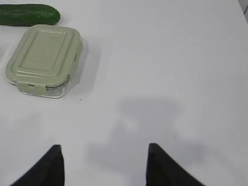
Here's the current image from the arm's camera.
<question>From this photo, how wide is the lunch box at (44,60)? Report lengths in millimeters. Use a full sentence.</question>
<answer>The width across the lunch box at (44,60) works out to 109 mm.</answer>
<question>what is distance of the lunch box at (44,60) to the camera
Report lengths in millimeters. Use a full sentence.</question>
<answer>In this image, the depth of the lunch box at (44,60) is roughly 400 mm.</answer>
